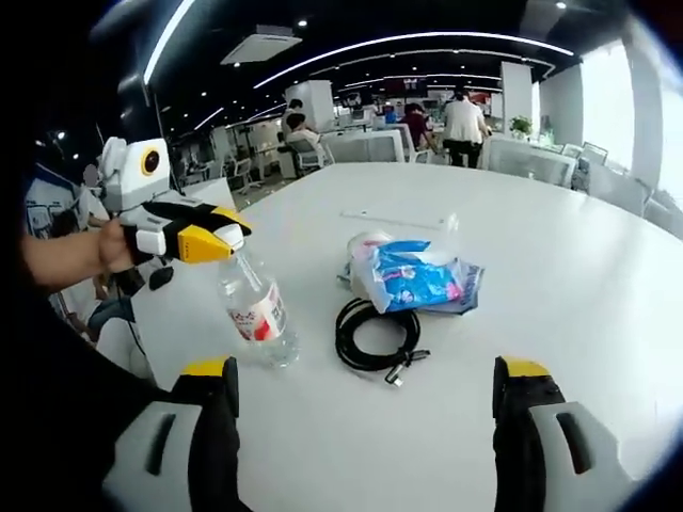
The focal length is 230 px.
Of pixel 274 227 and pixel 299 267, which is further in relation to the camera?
pixel 274 227

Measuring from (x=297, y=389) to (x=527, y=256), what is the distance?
46.3 centimetres

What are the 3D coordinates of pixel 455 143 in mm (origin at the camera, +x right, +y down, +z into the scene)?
(1029, -1276, 2081)

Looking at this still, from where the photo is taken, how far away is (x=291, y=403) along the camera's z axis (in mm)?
218

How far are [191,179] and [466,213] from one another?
5415 mm

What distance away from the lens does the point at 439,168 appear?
92.5cm

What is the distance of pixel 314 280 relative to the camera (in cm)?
39.8

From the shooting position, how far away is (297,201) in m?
0.762

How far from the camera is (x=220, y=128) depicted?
4035 mm

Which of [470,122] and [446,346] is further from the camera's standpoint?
[470,122]

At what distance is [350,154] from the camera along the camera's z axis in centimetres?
116.6

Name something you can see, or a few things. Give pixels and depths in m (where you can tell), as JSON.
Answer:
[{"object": "black cable", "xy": [372, 335]}, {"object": "thin white strip", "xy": [397, 220], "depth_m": 0.540}, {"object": "white table", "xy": [598, 277]}, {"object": "clear water bottle", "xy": [256, 310]}]

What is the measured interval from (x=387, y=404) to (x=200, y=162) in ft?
19.713

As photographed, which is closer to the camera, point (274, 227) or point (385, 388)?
point (385, 388)

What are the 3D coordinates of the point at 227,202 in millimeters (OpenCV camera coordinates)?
(-1349, -593, 1966)

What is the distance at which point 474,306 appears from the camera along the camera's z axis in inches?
10.52

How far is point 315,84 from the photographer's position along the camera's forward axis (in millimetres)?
4047

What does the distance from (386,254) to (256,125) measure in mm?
5736
